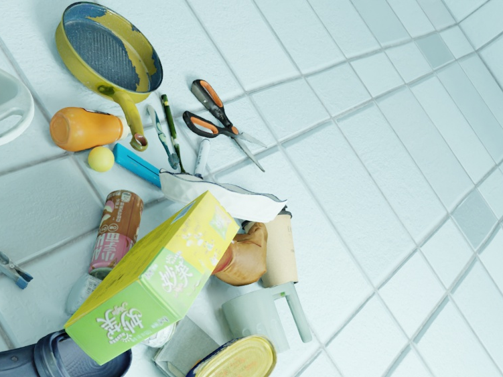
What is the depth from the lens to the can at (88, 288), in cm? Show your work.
Opposite edges: (70, 290), (173, 331)
True size parallel to the image plane ≈ 15.4 cm
Apparent size = √((173 − 70)² + (331 − 290)²) = 111 px
Focal length ≈ 610 px
Depth = focal length × true size ÷ apparent size = 610 × 15.4 ÷ 111 = 84.6 cm
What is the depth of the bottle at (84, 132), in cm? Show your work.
Opposite edges: (51, 137), (124, 120)
True size parallel to the image plane ≈ 11.9 cm
Apparent size = √((124 − 51)² + (137 − 120)²) = 75 px
Depth = focal length × true size ÷ apparent size = 610 × 11.9 ÷ 75 = 96.8 cm
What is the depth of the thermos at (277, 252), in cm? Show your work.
Opposite edges: (285, 207), (293, 283)
True size parallel to the image plane ≈ 13.4 cm
Apparent size = √((293 − 285)² + (283 − 207)²) = 76 px
Depth = focal length × true size ÷ apparent size = 610 × 13.4 ÷ 76 = 107.6 cm
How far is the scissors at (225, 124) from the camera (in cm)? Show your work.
Opposite edges: (190, 89), (265, 170)
True size parallel to the image plane ≈ 21.4 cm
Apparent size = √((265 − 190)² + (170 − 89)²) = 110 px
Depth = focal length × true size ÷ apparent size = 610 × 21.4 ÷ 110 = 118.7 cm
